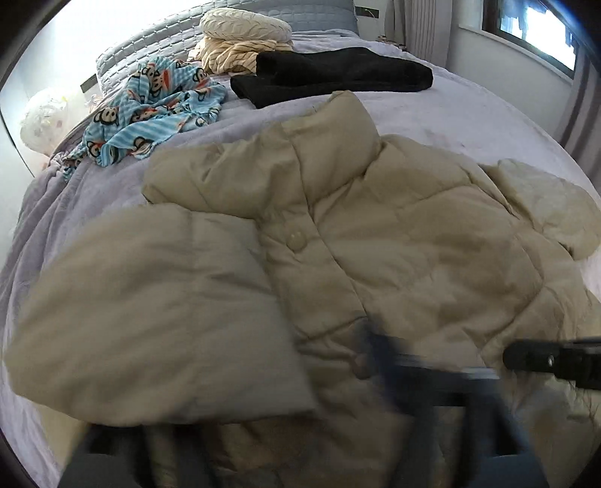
1. Please give distance of the beige puffer jacket near x=375, y=233 from the bed near x=469, y=112. Reply in plain English.
Around 47.6 cm, point to point.
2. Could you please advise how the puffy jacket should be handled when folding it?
Grip gently and fold the sleeves inward
3. Tell me which of the beige puffer jacket near x=375, y=233 and the point at x=430, y=79 is more distant from the lens. Reply in plain English.
The point at x=430, y=79 sits farther back.
4. Where along the depth axis is the black garment near x=338, y=73, counting from the camera? Reply in plain English.
I'd say 36.6 cm.
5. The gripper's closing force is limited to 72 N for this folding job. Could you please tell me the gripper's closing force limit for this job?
72 N
6. From the camera, how far is the point at x=228, y=92? Reply in plain English.
The point at x=228, y=92 sits about 45.4 cm away.
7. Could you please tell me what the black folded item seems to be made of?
Soft fabric
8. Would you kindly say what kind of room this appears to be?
A bedroom
